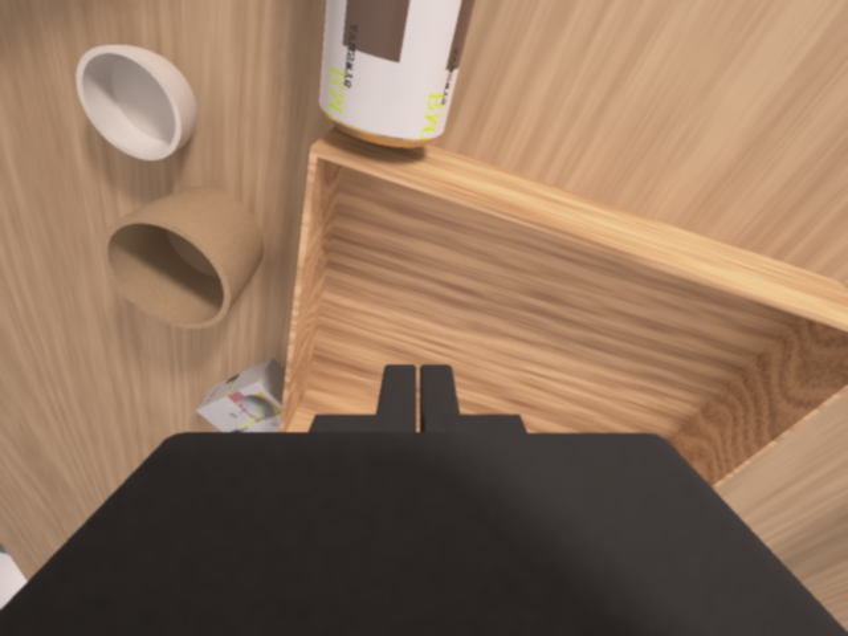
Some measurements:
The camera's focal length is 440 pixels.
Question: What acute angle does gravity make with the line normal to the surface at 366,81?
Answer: 7°

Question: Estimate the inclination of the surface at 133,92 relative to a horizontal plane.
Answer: 0°

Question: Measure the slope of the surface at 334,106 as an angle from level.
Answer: 35°

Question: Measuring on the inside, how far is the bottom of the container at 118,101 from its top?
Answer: 0.6 inches

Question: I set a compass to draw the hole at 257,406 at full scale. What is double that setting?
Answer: 1.0 inches

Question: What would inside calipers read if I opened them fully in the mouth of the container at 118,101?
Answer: 1.7 inches

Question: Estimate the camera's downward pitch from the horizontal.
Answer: 52°

